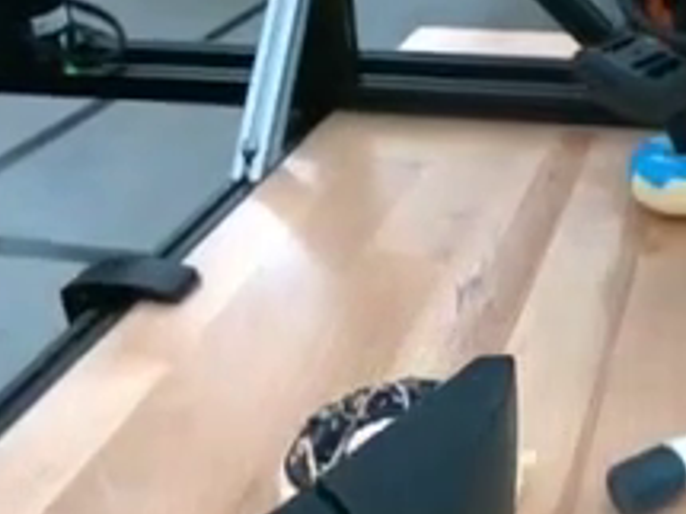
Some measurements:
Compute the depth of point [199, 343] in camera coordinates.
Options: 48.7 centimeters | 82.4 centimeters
48.7 centimeters

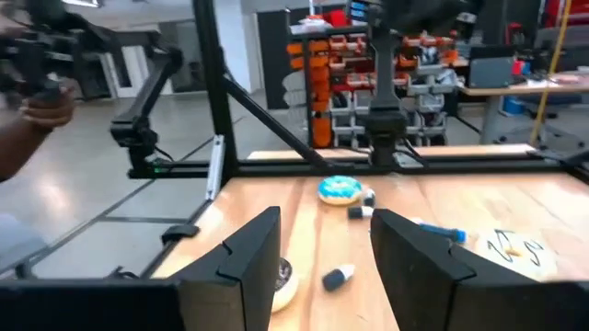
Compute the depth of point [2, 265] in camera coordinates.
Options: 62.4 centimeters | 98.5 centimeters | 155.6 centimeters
62.4 centimeters

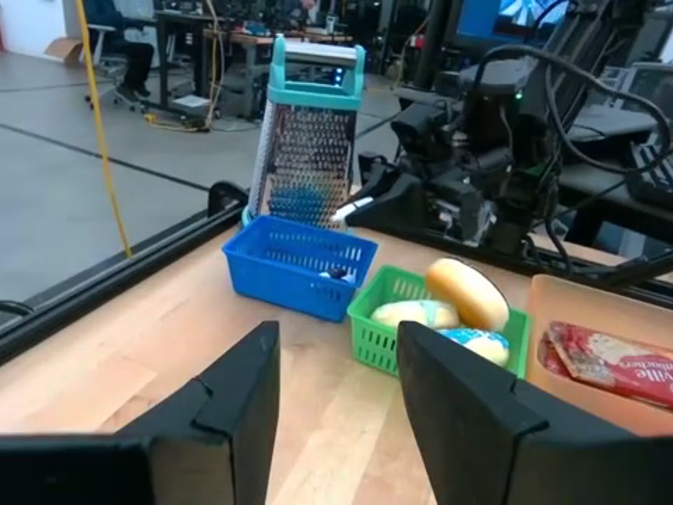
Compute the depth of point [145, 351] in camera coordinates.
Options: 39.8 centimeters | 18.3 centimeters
39.8 centimeters

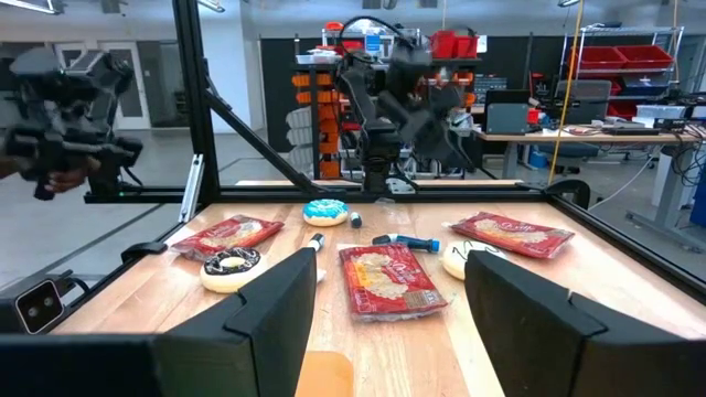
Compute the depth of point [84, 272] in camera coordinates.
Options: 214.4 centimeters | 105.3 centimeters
214.4 centimeters

